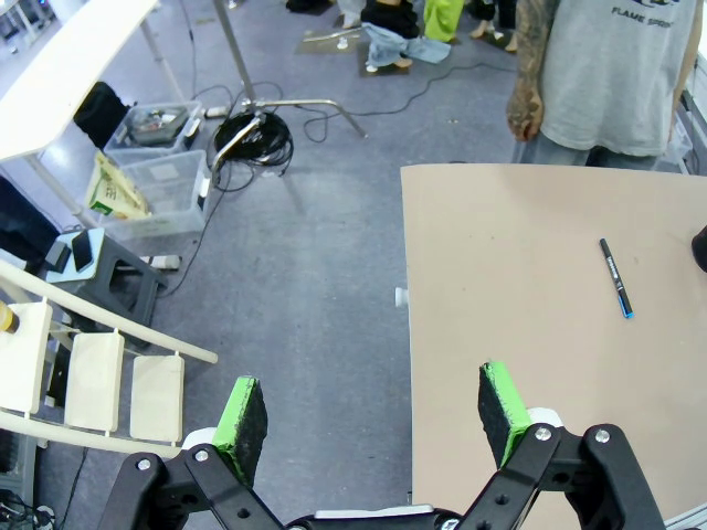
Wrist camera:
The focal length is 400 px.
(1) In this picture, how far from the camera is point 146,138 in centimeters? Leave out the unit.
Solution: 186.6
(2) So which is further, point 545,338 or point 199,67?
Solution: point 199,67
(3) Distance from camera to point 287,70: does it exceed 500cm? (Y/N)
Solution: N.
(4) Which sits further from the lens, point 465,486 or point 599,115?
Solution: point 599,115
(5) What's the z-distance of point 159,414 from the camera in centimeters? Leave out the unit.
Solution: 117.5
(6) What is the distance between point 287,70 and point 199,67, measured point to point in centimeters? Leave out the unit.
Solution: 70.8
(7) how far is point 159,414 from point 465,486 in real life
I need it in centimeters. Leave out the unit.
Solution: 111.1
